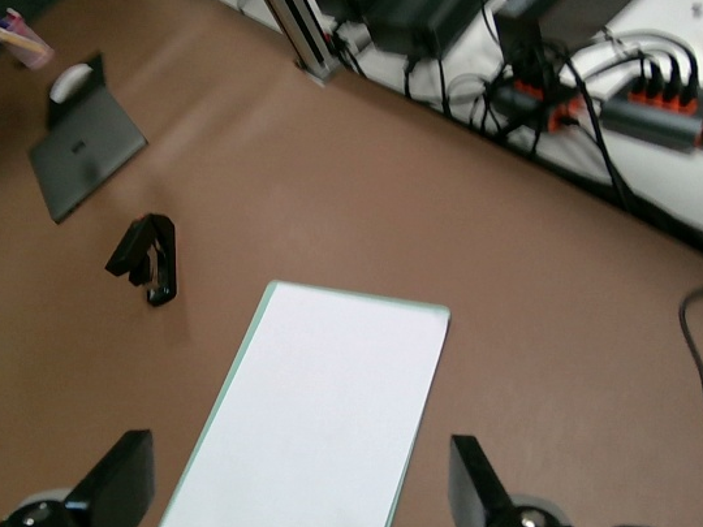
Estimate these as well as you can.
Give me the range from the camera to the spot at <108, 51>. (Unit: inches) Just the number. -> 45.9
Does the camera see the spot at <261, 297> from a shorter distance than the spot at <514, 279>? -> no
Between the spot at <559, 436> and the spot at <38, 492>, which is nearer the lens? -> spot at <559, 436>
Calculate the distance from the spot at <501, 214> to the spot at <559, 436>. (Unit: inches) Just the number. -> 8.7
Estimate the camera's range to the spot at <585, 100>. (Unit: inches) Just the number. -> 21.1
how far away is the spot at <501, 214> from the camera in this shot
(Unit: inches) Just the number. -> 20.2
Now find how far the spot at <108, 51> is from the spot at <585, 100>. (Unit: inches) Just the number. -> 42.7
